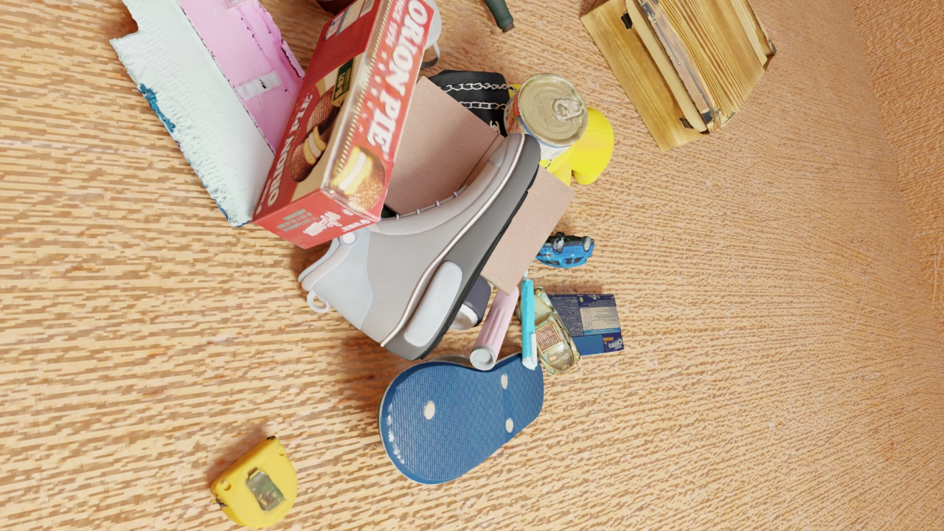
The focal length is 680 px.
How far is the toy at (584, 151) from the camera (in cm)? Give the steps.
Edge pixels: (607, 120), (558, 178)
Physical span across the line of sight ≈ 10.1 cm
Span in the image = √((607 - 558)² + (178 - 120)²) = 76 px
Distance from the camera = focal length · physical span / span in the image = 680 · 10.1 / 76 = 90.4 cm
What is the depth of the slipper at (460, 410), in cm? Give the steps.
Edge pixels: (378, 407), (542, 407)
Physical span across the line of sight ≈ 17.0 cm
Span in the image = 542 - 378 = 164 px
Distance from the camera = focal length · physical span / span in the image = 680 · 17.0 / 164 = 70.5 cm
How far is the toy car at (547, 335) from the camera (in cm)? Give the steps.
Edge pixels: (521, 289), (565, 372)
Physical span across the line of sight ≈ 11.2 cm
Span in the image = √((565 - 521)² + (372 - 289)²) = 94 px
Distance from the camera = focal length · physical span / span in the image = 680 · 11.2 / 94 = 81.0 cm
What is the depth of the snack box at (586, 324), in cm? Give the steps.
Edge pixels: (551, 302), (615, 302)
Physical span across the line of sight ≈ 8.4 cm
Span in the image = 615 - 551 = 64 px
Distance from the camera = focal length · physical span / span in the image = 680 · 8.4 / 64 = 89.2 cm
